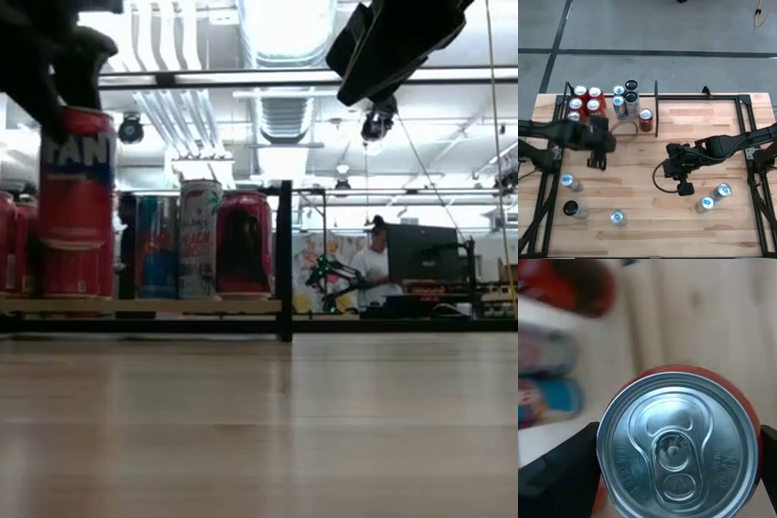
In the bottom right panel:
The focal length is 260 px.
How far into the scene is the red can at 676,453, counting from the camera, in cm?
8.6 cm from the camera.
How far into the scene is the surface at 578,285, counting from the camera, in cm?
23.6 cm from the camera.
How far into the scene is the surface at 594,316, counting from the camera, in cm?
28.8 cm from the camera.
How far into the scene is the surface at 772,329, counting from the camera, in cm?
26.3 cm from the camera.
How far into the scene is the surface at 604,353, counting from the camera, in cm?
30.1 cm from the camera.
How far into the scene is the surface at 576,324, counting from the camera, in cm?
31.7 cm from the camera.
